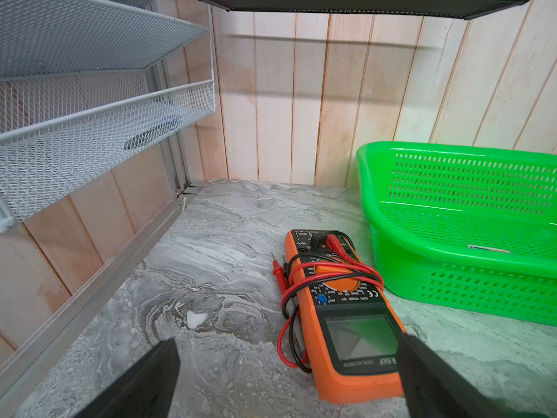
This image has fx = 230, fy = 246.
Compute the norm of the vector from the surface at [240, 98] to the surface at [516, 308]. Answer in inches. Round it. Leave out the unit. 18
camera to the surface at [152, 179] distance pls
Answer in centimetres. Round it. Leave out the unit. 41
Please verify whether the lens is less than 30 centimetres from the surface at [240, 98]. No
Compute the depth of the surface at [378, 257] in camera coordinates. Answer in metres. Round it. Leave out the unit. 0.25
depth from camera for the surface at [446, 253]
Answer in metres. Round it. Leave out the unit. 0.17
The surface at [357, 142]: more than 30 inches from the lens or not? No
